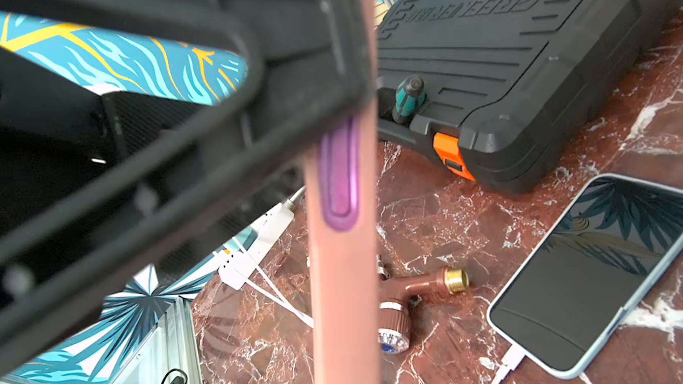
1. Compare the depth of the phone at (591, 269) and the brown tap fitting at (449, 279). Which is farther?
brown tap fitting
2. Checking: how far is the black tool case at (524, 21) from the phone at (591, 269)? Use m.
0.230
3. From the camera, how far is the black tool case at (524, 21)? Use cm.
33.1
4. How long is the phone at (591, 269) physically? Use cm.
15.1
